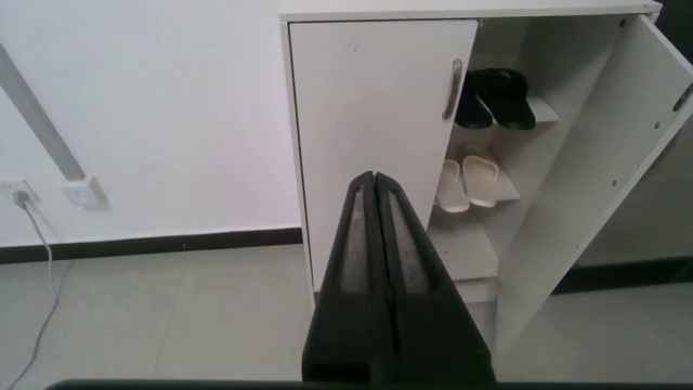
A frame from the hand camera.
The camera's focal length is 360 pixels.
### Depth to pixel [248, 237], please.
approximately 1223 millimetres

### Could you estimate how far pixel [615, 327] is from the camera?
approximately 1087 millimetres

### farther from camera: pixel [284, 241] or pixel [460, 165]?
pixel [284, 241]

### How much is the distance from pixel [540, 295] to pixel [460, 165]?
approximately 391 millimetres

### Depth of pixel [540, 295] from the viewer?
approximately 905 millimetres

